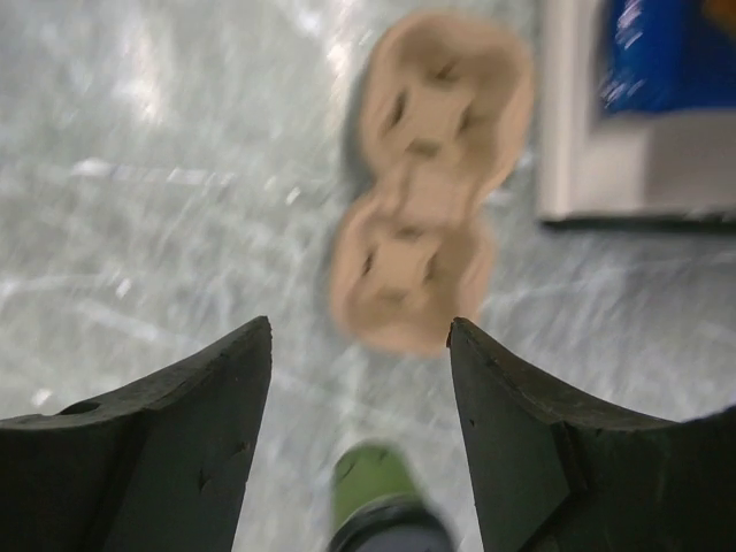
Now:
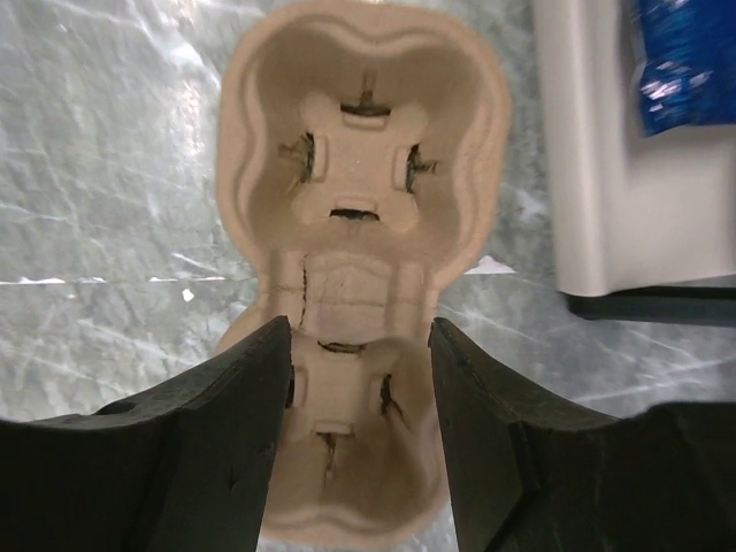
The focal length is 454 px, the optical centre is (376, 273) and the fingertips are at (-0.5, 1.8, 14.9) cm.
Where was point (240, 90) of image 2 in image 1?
[384, 61]
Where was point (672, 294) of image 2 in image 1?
[604, 222]
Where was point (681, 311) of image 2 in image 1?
[609, 233]
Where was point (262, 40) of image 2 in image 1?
[402, 33]
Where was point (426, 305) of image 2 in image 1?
[468, 210]
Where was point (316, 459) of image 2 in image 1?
[383, 309]
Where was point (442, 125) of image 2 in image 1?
[486, 94]
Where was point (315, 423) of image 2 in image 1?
[381, 288]
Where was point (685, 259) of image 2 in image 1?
[614, 198]
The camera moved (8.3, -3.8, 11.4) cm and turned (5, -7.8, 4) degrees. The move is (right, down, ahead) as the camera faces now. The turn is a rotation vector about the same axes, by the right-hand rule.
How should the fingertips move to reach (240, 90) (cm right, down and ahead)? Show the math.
In image 1: (384, 61)
Lens distortion: small
With the camera's turn undone = (384, 61) rotated by (-5, 7.8, -4) degrees = (432, 104)
Parallax in x = 432 − 240 = 192 px
Pixels from centre = 432 − 376 = 56 px
Depth = (focal length × move right − pixels from centre × move ahead) ÷ parallax = (454 × 8.3 − 56 × 11.4) ÷ 192 = (3768.2 − 638.4) ÷ 192 = 3129.8 ÷ 192 = 16.3 cm
Right of the camera = (x − centre x) × depth ÷ focal length = (240 − 376) × 16.3 ÷ 454 = -4.9 cm
Down from the camera = (y − centre y) × depth ÷ focal length = (90 − 273) × 16.3 ÷ 454 = -6.6 cm
From the fingertips = (right, down, depth) − fingertips = (-4.9, -6.6, 16.3) − (-0.5, 1.8, 14.9) = (-4.4, -8.4, 1.4) cm
Would closing now pinch that exact spot? no
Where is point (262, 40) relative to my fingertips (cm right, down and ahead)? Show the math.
In image 1: (402, 33)
Lens distortion: small
With the camera's turn undone = (402, 33) rotated by (-5, 7.8, -4) degrees = (447, 75)
Parallax in x = 447 − 262 = 185 px
Pixels from centre = 447 − 376 = 71 px
Depth = (focal length × move right − pixels from centre × move ahead) ÷ parallax = (454 × 8.3 − 71 × 11.4) ÷ 185 = (3768.2 − 809.4) ÷ 185 = 2958.8 ÷ 185 = 16.0 cm
Right of the camera = (x − centre x) × depth ÷ focal length = (262 − 376) × 16.0 ÷ 454 = -4.0 cm
Down from the camera = (y − centre y) × depth ÷ focal length = (40 − 273) × 16.0 ÷ 454 = -8.2 cm
From the fingertips = (right, down, depth) − fingertips = (-4.0, -8.2, 16.0) − (-0.5, 1.8, 14.9) = (-3.5, -10.0, 1.1) cm
Would closing now pinch that exact spot? no
